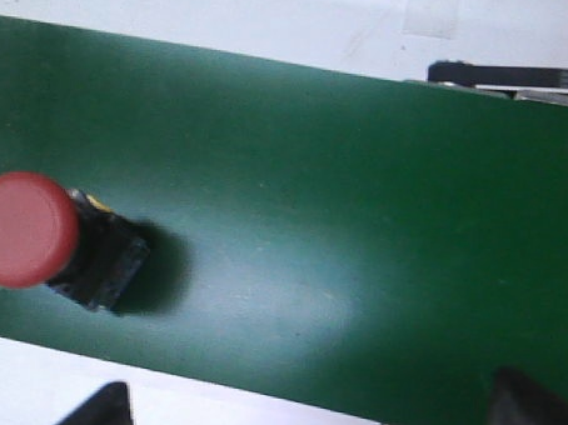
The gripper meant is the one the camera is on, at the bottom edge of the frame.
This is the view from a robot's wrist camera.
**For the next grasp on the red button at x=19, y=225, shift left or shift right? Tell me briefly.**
It's left for the red button at x=19, y=225.

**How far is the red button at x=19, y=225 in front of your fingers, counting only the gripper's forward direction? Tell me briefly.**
The red button at x=19, y=225: 91 millimeters.

